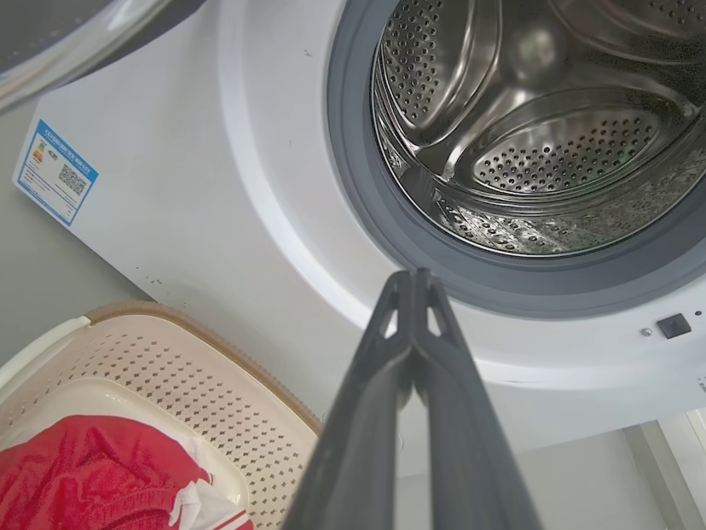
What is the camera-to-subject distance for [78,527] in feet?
1.113

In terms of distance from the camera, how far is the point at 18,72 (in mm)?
145

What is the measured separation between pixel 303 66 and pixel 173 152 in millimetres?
144

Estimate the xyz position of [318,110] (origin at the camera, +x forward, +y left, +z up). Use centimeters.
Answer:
(33.9, 2.7, 12.2)

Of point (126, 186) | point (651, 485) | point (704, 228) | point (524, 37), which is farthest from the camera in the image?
point (651, 485)

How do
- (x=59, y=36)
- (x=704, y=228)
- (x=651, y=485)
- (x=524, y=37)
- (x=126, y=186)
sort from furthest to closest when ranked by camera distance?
(x=651, y=485)
(x=524, y=37)
(x=126, y=186)
(x=704, y=228)
(x=59, y=36)

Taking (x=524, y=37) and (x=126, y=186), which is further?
(x=524, y=37)

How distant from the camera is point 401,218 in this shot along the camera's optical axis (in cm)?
39.4

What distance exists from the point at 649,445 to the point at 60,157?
5.995 feet

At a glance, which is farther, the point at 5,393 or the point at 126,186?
the point at 126,186

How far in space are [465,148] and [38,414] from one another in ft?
2.115

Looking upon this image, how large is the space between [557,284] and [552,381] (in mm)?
102

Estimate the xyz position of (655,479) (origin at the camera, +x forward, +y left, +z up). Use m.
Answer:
(1.386, -1.099, -0.793)

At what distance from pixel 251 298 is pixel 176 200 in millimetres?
121

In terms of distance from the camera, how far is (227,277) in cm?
46.4

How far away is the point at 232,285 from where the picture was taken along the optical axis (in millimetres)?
470

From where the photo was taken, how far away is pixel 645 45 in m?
0.513

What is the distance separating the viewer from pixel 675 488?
56.67 inches

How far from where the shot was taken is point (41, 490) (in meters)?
0.345

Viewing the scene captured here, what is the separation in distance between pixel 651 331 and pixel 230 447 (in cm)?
46.5

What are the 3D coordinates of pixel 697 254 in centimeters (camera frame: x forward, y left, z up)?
(29.0, -26.8, 0.8)

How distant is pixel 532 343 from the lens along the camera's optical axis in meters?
0.401
